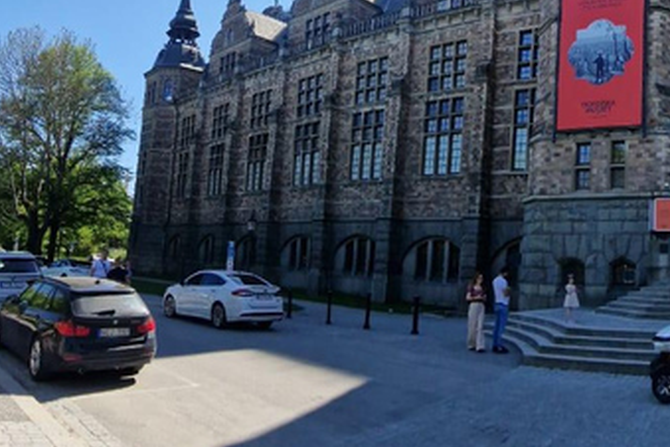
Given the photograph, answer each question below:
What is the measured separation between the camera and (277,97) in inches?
1579

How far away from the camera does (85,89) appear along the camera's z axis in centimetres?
4486

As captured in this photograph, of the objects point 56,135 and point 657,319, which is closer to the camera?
point 657,319

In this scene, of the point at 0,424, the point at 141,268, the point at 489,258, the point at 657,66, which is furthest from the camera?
the point at 141,268

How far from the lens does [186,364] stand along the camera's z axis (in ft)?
50.4

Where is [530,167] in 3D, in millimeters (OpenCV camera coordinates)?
(6731, -1926, 25738)

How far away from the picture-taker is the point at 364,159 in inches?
1378

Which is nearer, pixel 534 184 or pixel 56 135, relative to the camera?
pixel 534 184

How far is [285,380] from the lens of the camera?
13686 millimetres

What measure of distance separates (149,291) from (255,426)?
26.8 meters

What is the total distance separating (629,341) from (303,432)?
26.2 feet

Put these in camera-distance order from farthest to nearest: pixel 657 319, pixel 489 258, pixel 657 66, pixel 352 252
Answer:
pixel 352 252 → pixel 489 258 → pixel 657 66 → pixel 657 319

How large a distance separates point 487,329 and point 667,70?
10187 millimetres

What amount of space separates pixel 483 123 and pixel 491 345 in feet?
43.1

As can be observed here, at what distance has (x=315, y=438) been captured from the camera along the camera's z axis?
32.5 ft

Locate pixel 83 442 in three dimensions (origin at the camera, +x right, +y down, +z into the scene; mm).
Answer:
(-2774, 2421, 9642)

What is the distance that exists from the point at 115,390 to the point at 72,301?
1.57 metres

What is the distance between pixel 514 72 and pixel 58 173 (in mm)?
27817

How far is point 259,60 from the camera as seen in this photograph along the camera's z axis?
143ft

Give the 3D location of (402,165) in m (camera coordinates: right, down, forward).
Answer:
(2.90, -2.51, 32.53)

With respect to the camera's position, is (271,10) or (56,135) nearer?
(56,135)

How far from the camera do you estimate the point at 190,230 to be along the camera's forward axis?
47870 mm

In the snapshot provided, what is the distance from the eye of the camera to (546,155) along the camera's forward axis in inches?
973
